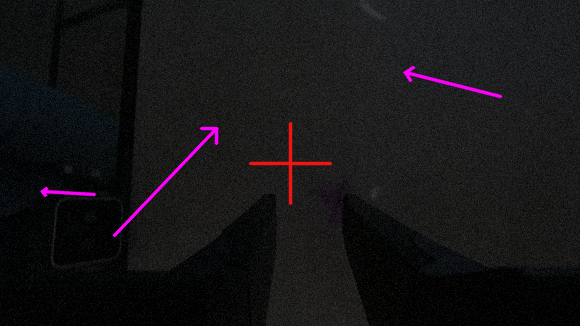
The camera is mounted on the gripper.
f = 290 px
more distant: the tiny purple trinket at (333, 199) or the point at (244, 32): The point at (244, 32).
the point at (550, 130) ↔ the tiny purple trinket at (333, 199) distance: 4.1 inches.
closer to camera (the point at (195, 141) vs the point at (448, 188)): The point at (448, 188).
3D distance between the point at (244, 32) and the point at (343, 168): 4.6 inches.
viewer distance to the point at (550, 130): 5.1 inches.
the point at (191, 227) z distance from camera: 7.7 inches.
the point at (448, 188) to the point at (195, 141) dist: 6.2 inches.
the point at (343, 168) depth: 6.4 inches.
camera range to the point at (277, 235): 6.8 inches.
